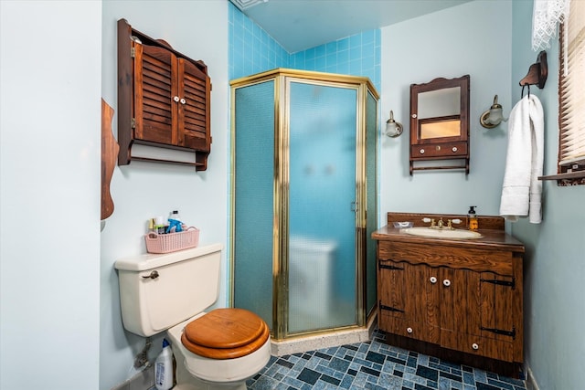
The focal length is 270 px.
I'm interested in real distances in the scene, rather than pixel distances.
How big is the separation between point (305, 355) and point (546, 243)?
1502 millimetres

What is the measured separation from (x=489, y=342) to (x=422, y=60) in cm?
209

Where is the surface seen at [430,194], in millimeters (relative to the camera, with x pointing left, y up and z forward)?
(-1132, 7, 2211)

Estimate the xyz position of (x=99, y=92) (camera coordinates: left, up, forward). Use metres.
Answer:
(0.40, 0.21, 0.56)

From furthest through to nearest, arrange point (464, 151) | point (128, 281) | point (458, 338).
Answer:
point (464, 151) > point (458, 338) > point (128, 281)

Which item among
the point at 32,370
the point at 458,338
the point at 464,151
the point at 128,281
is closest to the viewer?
the point at 32,370

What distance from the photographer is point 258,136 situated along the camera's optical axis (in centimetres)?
193

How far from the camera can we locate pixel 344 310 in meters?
1.95

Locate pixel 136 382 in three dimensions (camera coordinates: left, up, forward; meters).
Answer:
(0.82, -0.99, 1.43)

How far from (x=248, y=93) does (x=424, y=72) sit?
1472mm

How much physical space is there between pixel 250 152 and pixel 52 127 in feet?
4.91

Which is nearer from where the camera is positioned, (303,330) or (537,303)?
(537,303)

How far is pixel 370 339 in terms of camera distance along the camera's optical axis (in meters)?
1.98

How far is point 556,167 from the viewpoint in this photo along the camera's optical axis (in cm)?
123

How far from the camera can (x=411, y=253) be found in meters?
1.75

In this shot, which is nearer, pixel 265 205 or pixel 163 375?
pixel 163 375

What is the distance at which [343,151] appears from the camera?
195 cm

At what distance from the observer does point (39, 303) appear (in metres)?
0.47

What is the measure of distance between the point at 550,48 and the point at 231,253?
2.15 m

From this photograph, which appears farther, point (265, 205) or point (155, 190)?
point (265, 205)

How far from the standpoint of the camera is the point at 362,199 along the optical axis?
1.98 m

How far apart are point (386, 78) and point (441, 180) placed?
1000 mm

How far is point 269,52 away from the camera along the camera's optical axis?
248 cm
